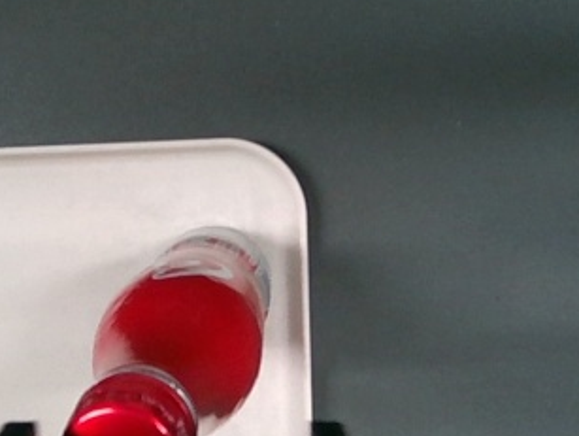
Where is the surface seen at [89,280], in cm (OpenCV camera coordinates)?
(-9.1, 2.8, 32.4)

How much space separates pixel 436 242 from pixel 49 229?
17.3 centimetres

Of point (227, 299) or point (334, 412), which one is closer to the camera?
point (227, 299)

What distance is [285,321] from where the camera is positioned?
32.8cm

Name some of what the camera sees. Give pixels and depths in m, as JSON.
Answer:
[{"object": "bottle", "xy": [163, 385], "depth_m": 0.164}]

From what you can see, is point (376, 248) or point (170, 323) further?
point (376, 248)

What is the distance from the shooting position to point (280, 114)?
32.1 centimetres

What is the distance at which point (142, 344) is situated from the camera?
192 mm

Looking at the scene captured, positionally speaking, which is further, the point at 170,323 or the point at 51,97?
the point at 51,97

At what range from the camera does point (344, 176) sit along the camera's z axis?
1.066 feet

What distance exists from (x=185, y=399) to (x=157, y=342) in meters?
0.029

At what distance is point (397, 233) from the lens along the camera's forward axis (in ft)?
1.079

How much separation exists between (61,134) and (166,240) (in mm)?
67

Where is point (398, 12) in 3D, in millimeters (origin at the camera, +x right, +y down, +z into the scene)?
(46, -89, 318)

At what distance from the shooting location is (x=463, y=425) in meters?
0.340

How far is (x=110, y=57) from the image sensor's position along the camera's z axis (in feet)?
1.033

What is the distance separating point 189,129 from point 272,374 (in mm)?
117

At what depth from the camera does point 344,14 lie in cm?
31.7
